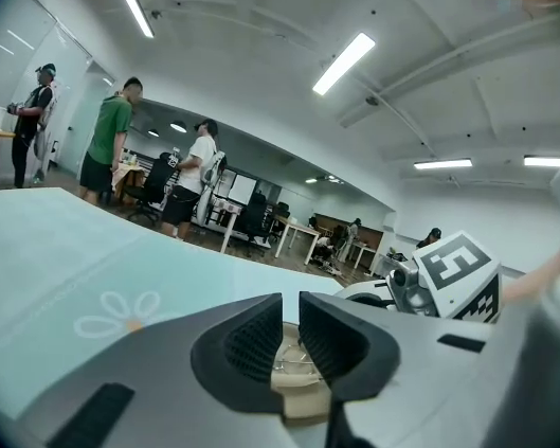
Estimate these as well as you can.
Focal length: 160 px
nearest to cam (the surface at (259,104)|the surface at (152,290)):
the surface at (152,290)
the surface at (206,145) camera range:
151 cm
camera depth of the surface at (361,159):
361 cm
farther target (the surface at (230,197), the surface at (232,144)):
the surface at (232,144)
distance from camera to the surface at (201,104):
256 cm
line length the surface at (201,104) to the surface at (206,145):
205 cm
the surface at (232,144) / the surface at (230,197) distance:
315 cm
